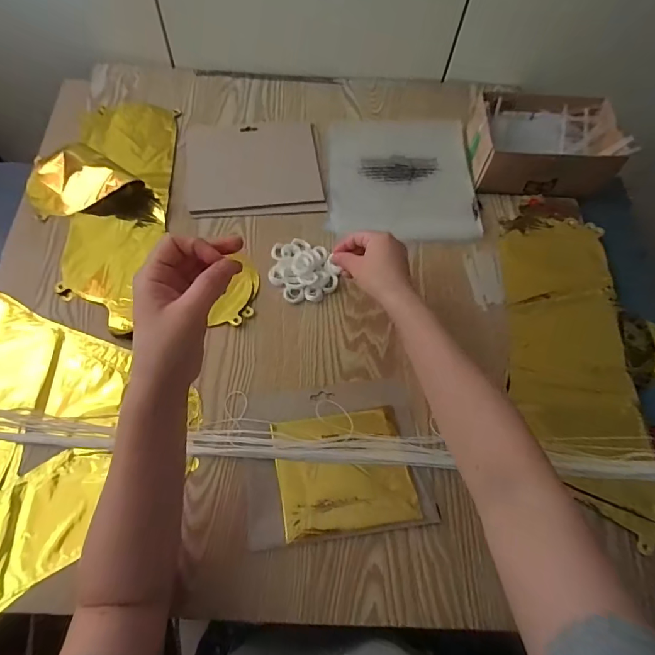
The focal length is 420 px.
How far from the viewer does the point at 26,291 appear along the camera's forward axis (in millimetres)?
523

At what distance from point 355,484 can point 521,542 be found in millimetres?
164

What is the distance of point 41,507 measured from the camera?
40.3 cm

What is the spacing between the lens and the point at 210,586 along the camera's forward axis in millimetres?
385

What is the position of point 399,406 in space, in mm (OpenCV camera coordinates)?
(83, 93, 491)

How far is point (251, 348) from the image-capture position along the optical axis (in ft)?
1.674

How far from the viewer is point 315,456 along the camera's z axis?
1.465 feet

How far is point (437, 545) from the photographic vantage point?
0.422 metres

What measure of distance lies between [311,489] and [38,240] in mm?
495

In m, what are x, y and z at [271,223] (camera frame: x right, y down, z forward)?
(-0.080, -0.145, 0.605)

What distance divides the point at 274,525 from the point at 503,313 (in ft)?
1.230

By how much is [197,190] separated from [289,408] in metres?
0.359

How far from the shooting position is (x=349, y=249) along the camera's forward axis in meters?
0.504

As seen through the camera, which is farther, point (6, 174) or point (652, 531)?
point (6, 174)

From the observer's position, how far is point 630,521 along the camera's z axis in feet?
1.525

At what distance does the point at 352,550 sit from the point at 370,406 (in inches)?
6.12

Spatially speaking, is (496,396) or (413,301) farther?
(413,301)

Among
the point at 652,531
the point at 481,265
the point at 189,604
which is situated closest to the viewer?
the point at 189,604

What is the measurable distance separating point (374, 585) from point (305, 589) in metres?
0.068

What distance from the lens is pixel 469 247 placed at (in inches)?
23.93

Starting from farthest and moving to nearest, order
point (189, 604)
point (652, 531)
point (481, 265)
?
1. point (481, 265)
2. point (652, 531)
3. point (189, 604)

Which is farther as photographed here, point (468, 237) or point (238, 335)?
point (468, 237)

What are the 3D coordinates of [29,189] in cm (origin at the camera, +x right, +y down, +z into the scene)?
(-42.8, -19.7, 59.6)
